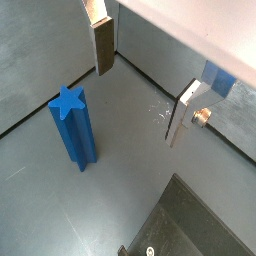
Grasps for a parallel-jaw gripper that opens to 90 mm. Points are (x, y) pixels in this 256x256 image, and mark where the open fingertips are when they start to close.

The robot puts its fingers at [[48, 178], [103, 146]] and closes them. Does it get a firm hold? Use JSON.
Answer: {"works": false, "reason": "misses"}

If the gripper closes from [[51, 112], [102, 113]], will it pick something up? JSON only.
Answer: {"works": true}

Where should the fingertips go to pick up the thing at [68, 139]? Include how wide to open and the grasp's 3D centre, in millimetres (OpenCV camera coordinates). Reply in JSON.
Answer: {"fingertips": [[48, 132], [96, 109]], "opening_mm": 65, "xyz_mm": [-68, -8, 207]}

